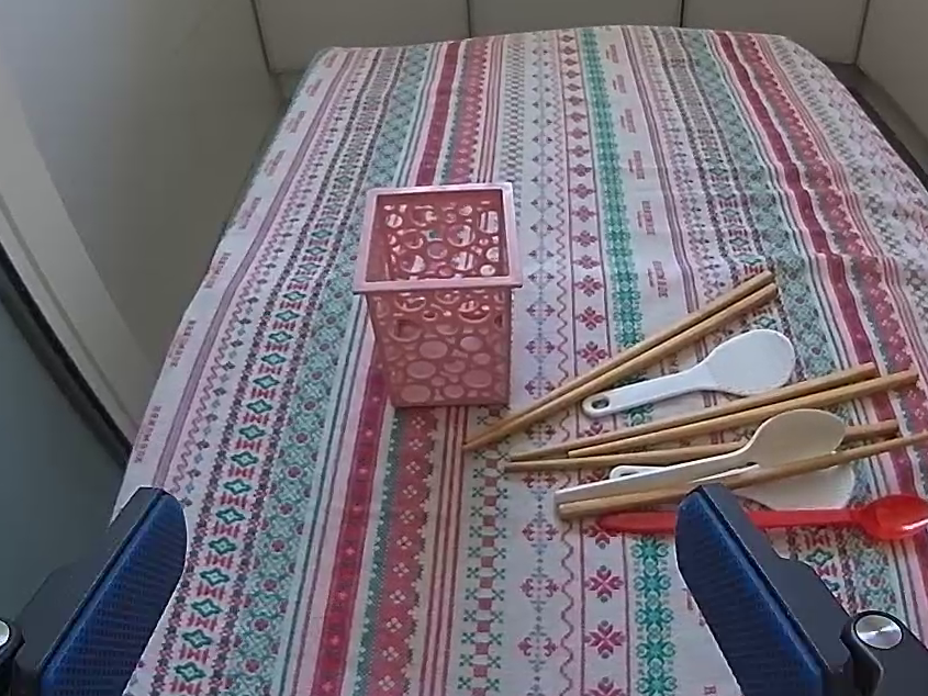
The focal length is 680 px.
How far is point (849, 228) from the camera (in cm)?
46.3
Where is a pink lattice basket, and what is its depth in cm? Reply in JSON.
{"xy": [444, 282], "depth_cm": 31.0}
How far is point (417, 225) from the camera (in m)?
0.370
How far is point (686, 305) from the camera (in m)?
0.420
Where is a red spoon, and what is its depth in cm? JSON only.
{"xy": [890, 520], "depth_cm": 29.0}
